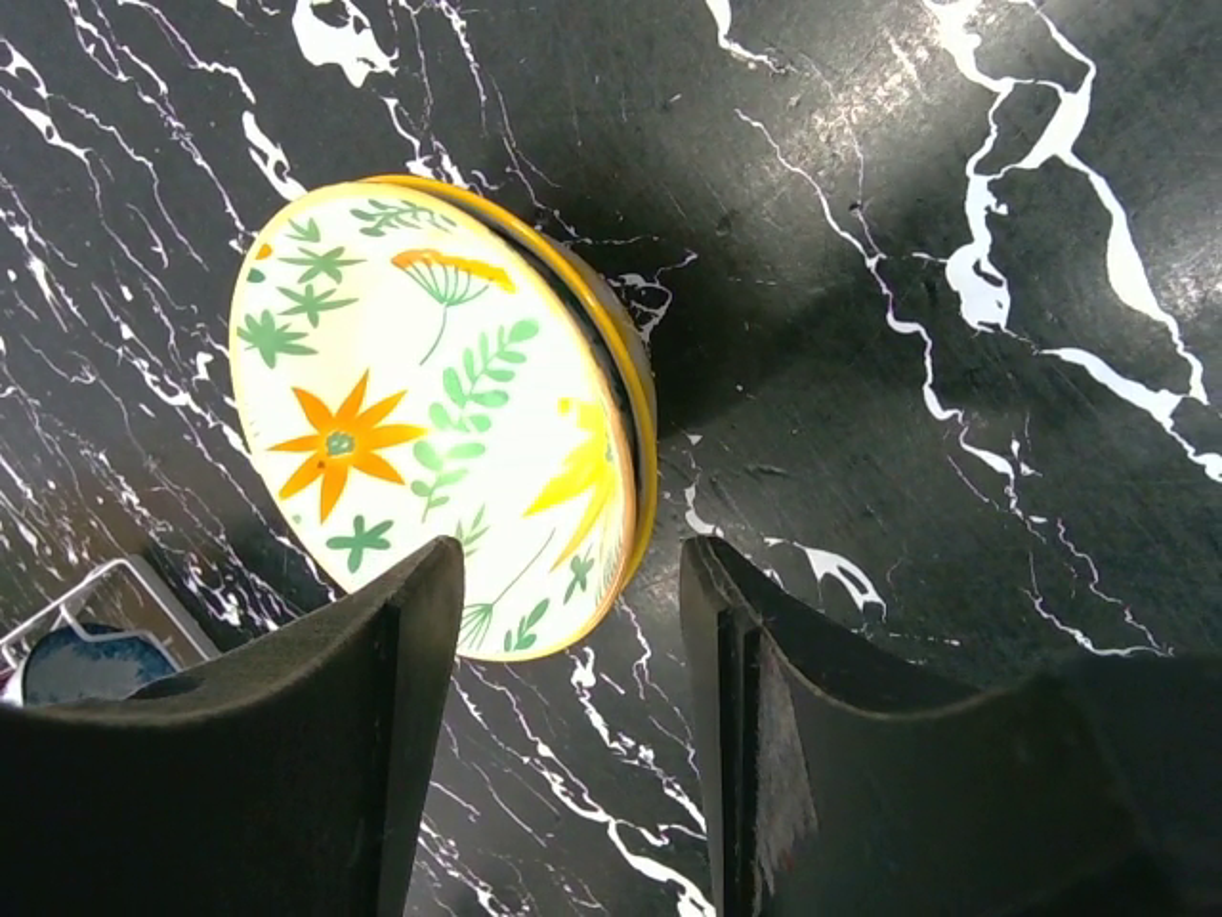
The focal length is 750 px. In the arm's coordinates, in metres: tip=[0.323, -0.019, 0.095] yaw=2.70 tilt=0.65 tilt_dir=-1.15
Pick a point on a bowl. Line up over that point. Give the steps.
Bowl: at (426, 392)
Going straight down, the gripper lands at: (619, 505)
Gap right in the picture: about -0.087 m
Gap up in the picture: about -0.003 m
Picture right, in the arm's axes = (cos(yaw), sin(yaw)) = (cos(2.70), sin(2.70)) = (-0.904, 0.427)
Picture up, in the arm's axes = (-sin(yaw), cos(yaw)) = (-0.427, -0.904)
Move = gap right * picture right + gap up * picture up = -0.087 * (-0.904, 0.427) + (-0.003) * (-0.427, -0.904) = (0.080, -0.034) m
Goal = tip + move = (0.323, -0.019) + (0.080, -0.034) = (0.403, -0.053) m
Length of the move = sqrt(0.080^2 + (-0.034)^2) = 0.087 m
Lined up to begin with (within 0.02 m)? 0.087 >= 0.02, so no
